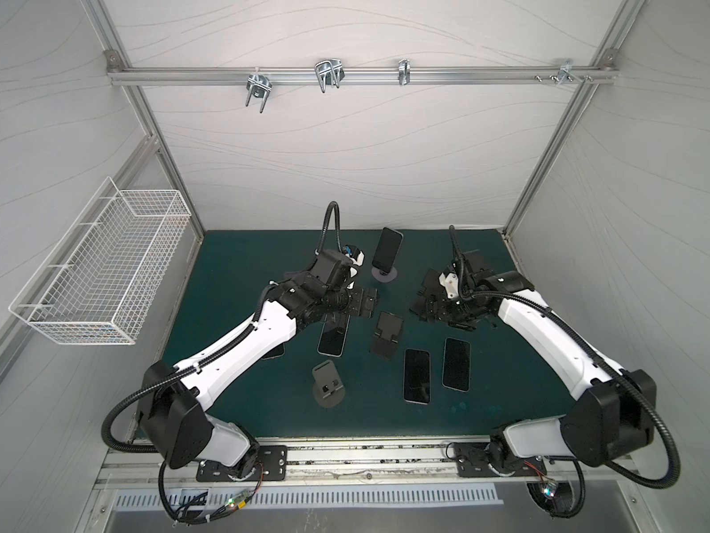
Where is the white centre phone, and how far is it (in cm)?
(325, 345), 93.4 cm
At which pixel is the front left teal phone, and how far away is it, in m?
(455, 352), 0.922 m
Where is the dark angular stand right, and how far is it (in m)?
(426, 303), 0.762 m
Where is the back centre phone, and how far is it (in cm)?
(390, 242), 100.8 cm
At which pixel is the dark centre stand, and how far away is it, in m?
(386, 337), 0.915 m
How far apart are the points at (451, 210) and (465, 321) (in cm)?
62.3
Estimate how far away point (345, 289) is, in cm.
69.4
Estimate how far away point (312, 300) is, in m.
0.554
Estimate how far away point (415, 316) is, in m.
1.022
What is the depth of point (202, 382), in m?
0.427
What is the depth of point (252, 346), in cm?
47.8
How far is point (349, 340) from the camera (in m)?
0.951
